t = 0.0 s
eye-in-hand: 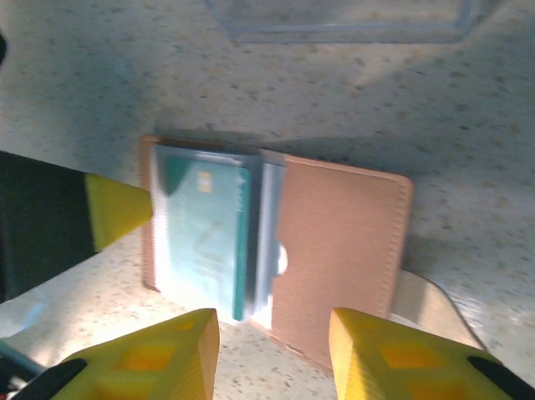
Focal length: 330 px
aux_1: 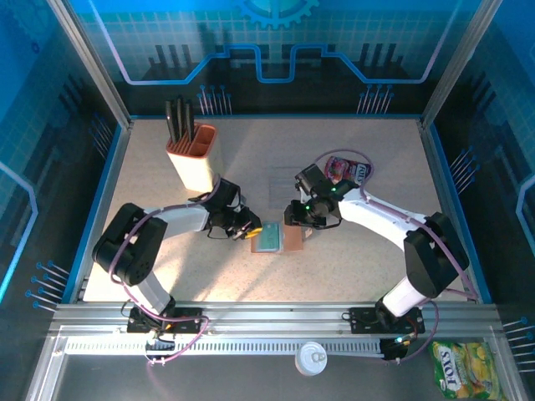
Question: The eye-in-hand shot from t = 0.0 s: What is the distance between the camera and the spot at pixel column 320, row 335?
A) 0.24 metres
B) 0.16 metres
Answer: B)

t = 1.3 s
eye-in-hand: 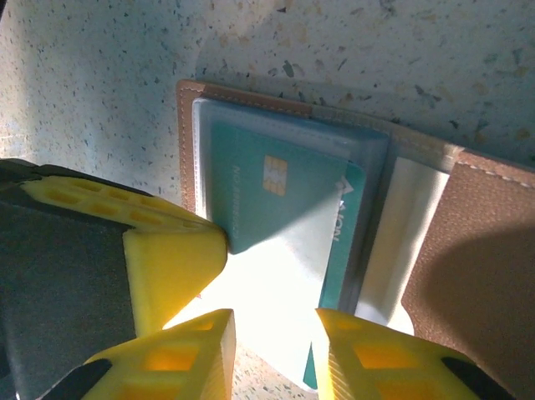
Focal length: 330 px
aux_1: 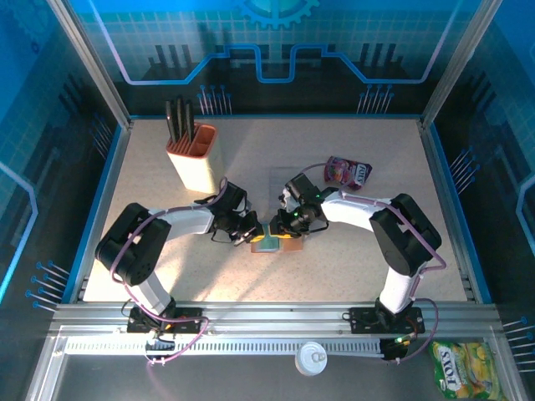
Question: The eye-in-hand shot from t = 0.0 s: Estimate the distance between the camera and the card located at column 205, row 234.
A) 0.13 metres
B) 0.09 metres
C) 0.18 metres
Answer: C)

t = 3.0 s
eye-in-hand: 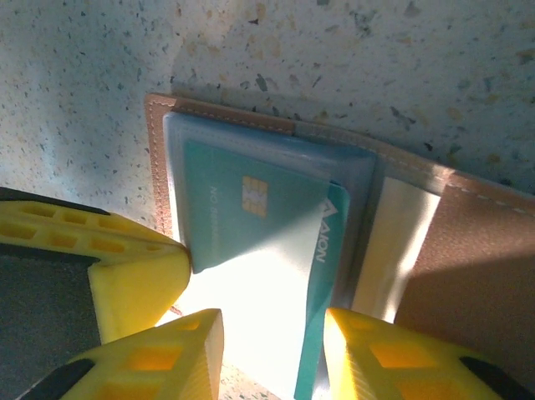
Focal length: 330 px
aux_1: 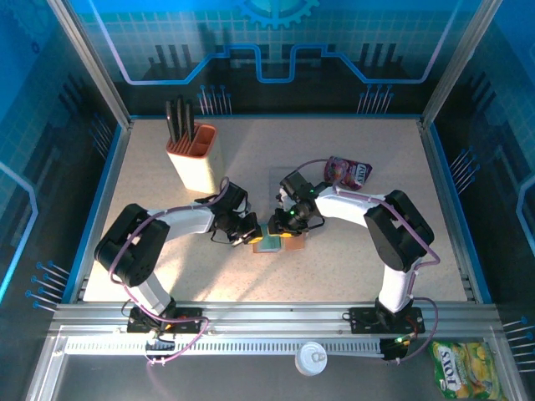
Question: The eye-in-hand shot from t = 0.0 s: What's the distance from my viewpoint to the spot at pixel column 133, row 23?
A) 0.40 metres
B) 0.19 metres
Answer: B)

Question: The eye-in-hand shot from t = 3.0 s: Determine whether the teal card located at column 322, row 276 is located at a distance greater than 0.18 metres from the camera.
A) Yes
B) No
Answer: B)

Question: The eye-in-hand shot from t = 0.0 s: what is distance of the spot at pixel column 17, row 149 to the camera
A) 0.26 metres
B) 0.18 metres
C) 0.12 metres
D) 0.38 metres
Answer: A)

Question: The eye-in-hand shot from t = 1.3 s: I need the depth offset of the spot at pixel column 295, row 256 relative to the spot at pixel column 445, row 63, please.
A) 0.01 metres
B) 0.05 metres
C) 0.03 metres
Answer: C)

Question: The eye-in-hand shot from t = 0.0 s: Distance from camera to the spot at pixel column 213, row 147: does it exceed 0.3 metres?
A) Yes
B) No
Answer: B)

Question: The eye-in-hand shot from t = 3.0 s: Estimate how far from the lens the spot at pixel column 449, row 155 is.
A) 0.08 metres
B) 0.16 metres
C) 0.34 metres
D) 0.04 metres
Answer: A)

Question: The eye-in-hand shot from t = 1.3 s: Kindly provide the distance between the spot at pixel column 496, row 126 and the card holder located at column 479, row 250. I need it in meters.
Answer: 0.03 metres

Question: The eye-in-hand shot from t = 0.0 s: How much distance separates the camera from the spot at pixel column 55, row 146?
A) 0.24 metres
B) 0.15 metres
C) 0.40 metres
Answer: A)

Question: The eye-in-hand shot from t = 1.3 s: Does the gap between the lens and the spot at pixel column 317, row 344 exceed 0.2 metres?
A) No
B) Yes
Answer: A)

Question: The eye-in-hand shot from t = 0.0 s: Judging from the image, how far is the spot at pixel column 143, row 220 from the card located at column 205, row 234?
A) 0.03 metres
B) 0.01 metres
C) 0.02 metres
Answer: A)

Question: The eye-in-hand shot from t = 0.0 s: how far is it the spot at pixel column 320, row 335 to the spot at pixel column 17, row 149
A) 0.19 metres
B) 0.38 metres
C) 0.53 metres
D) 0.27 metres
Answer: D)

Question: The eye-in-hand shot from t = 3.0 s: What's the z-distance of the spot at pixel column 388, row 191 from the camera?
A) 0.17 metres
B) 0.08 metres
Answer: B)

